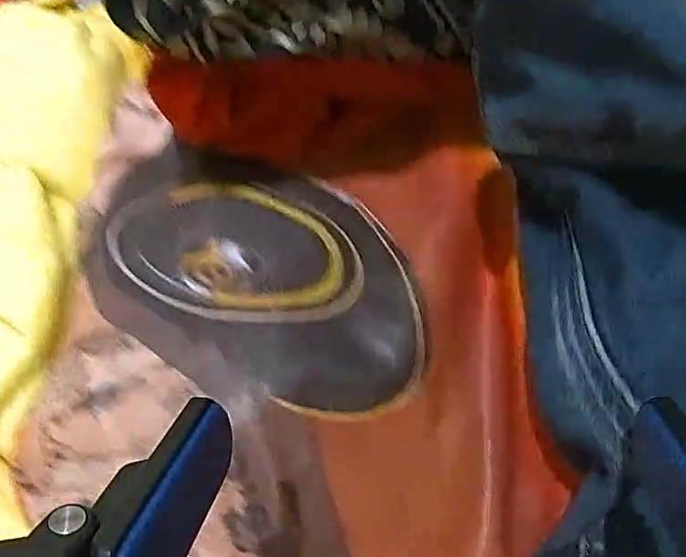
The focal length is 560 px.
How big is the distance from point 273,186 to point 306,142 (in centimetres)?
2.7

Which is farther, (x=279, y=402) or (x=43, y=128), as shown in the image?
(x=43, y=128)

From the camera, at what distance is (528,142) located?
0.15 metres

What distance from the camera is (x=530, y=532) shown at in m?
0.16

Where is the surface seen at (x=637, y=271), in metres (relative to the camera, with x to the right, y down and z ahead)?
(0.080, -0.001, 0.137)

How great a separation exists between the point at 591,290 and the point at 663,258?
2.3cm

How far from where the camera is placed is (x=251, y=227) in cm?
21.6

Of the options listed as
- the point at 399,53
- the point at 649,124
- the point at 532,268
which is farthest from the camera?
the point at 399,53

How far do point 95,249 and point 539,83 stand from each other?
0.17 metres

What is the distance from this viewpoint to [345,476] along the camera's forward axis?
0.17 m

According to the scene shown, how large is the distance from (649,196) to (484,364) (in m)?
0.08

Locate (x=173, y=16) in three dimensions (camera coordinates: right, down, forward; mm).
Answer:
(-58, -83, 161)

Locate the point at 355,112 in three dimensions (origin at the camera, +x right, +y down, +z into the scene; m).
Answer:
(0.004, -0.073, 0.238)

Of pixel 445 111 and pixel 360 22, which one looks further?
pixel 445 111

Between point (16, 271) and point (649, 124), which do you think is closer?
point (649, 124)

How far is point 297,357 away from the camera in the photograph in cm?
18.5

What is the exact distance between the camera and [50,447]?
16.5cm

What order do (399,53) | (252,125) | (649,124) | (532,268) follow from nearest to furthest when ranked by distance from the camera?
1. (649,124)
2. (532,268)
3. (399,53)
4. (252,125)

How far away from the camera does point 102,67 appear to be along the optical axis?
26.5cm

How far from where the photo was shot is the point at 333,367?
7.31 inches

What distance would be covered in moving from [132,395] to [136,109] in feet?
0.51

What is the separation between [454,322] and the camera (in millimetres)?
201

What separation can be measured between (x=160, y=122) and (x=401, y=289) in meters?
0.15
